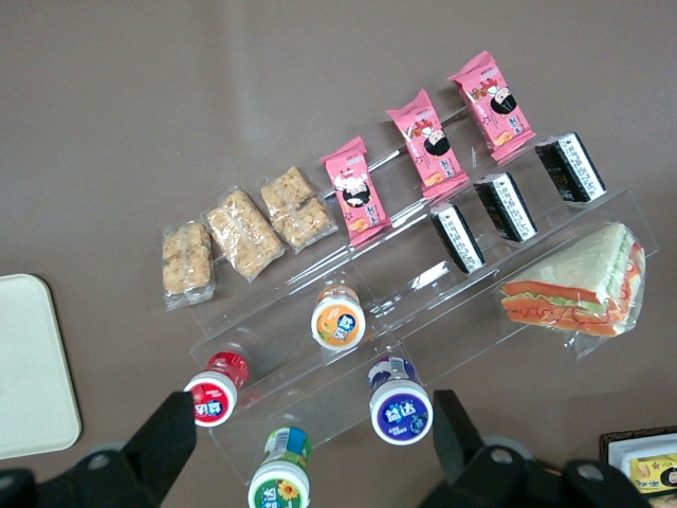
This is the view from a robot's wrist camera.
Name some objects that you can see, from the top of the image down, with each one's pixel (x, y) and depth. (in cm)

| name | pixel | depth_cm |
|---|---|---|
| pink snack packet | [504, 126] | 49.2 |
| black and white package | [565, 158] | 41.7 |
| pink snack packet | [440, 171] | 49.9 |
| black and white package | [500, 197] | 42.4 |
| wrapped beige snack bar | [295, 210] | 53.2 |
| pink snack packet | [364, 215] | 50.5 |
| black and white package | [446, 218] | 42.6 |
| wrapped beige snack bar | [249, 242] | 53.3 |
| wrapped beige snack bar | [187, 273] | 52.7 |
| wrapped sandwich | [593, 286] | 32.8 |
| clear plastic tray | [420, 307] | 58.2 |
| small white bottle | [401, 409] | 35.8 |
| white plastic board | [39, 413] | 60.0 |
| yellow package | [656, 474] | 57.5 |
| small white bottle | [281, 479] | 36.5 |

